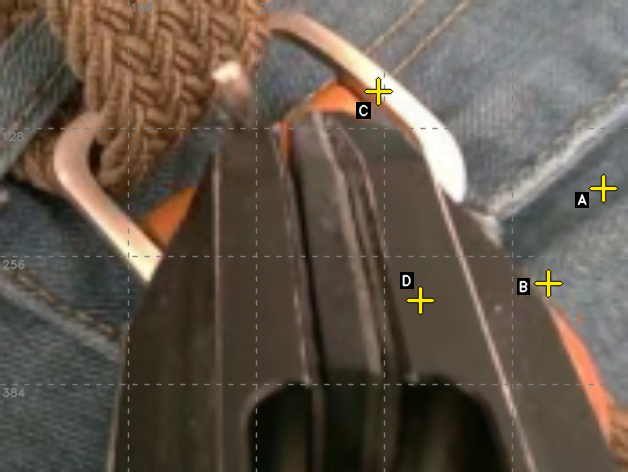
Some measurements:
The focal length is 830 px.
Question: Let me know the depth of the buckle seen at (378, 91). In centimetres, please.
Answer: 10.8 centimeters.

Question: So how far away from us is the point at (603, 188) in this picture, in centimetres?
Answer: 12.8 centimeters.

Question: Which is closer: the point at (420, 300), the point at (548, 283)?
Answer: The point at (420, 300).

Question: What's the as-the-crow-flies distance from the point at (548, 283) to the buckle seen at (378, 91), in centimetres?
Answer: 3.7 centimeters.

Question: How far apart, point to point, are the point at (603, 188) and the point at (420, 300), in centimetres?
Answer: 7.3 centimeters.

